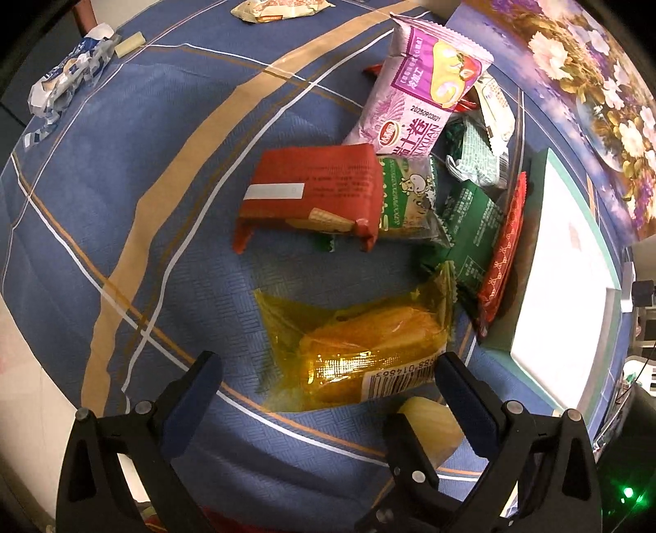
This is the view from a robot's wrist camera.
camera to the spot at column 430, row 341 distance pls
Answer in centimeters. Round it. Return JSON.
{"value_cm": 11}
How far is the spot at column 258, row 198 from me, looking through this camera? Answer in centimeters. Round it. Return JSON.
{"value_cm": 11}
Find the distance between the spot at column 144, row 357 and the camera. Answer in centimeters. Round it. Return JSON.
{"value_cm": 12}
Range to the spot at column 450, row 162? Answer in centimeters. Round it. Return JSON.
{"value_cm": 15}
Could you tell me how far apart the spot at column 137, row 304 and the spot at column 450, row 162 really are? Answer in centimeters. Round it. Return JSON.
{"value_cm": 23}
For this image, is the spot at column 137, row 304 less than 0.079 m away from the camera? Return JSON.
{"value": false}
